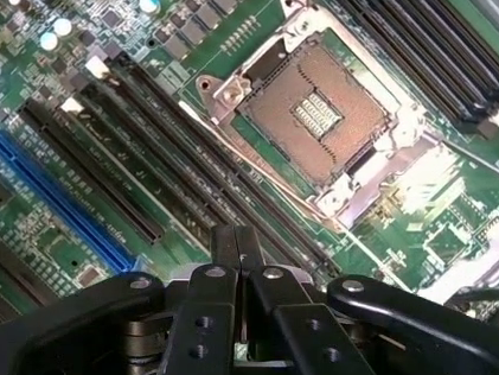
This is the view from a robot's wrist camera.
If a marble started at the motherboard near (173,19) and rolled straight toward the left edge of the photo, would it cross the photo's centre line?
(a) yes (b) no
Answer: b
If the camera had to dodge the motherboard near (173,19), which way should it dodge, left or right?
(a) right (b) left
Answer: a
